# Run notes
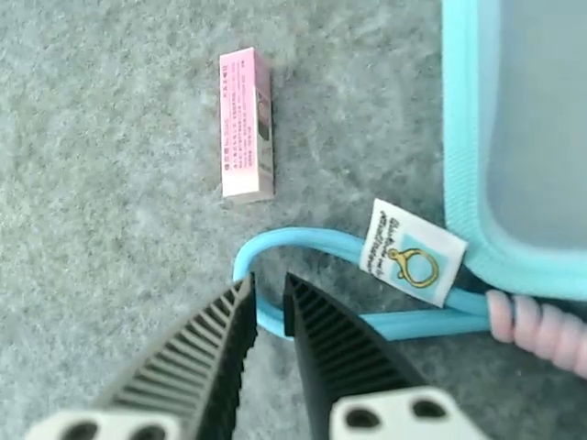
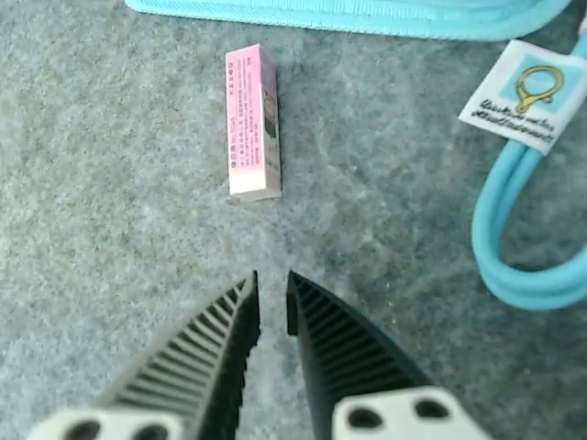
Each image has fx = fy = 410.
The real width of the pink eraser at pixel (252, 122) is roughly 2.0 centimetres.
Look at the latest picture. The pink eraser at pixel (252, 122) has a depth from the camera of 15.0 centimetres.
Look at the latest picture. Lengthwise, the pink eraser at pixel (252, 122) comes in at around 5.7 centimetres.
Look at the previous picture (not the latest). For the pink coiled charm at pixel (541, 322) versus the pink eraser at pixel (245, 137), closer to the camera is the pink coiled charm.
